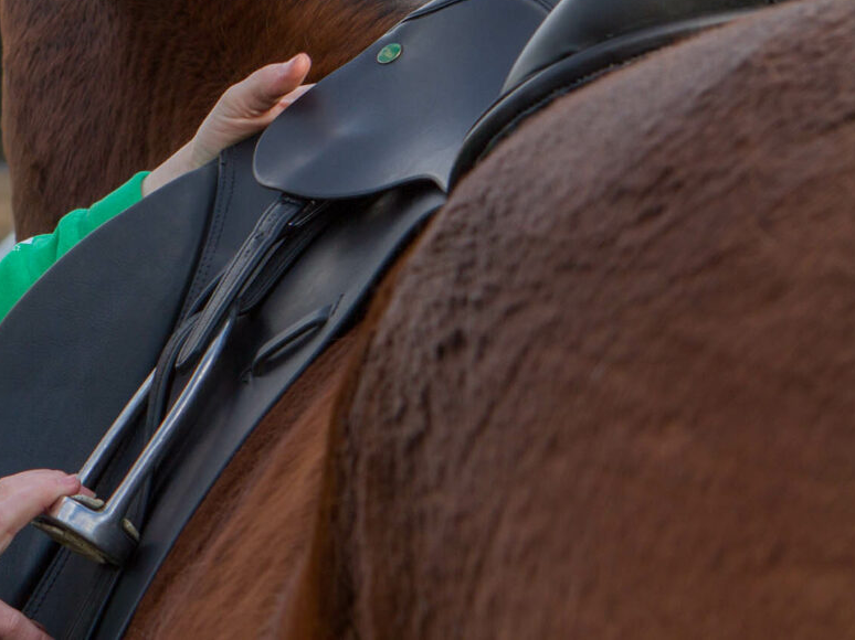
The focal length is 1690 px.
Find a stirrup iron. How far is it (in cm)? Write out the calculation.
Location: (111, 514)
Endpoints: (72, 548), (233, 313)
Size in pixels = √((233 - 72)² + (548 - 313)²) = 285 px
True size ≈ 14.5 cm
Distance from the camera = focal length · true size / size in pixels = 1690 · 14.5 / 285 = 86.0 cm
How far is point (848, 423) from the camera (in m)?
0.589
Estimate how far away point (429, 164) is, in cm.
88.2
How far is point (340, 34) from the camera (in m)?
1.119
